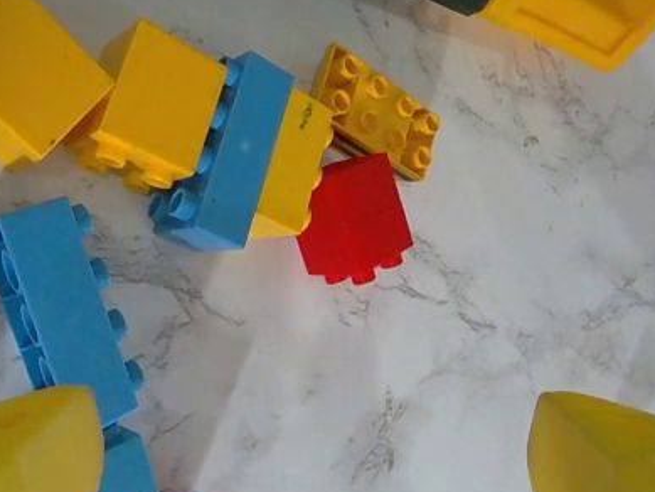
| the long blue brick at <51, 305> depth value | 17.3 centimeters |
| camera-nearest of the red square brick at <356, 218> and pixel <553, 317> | The red square brick at <356, 218> |
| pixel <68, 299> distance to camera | 17.5 centimeters |
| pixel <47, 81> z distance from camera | 17.3 centimeters |
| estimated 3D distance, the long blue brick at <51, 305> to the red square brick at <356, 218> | 11.0 centimeters |
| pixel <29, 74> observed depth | 17.0 centimeters |
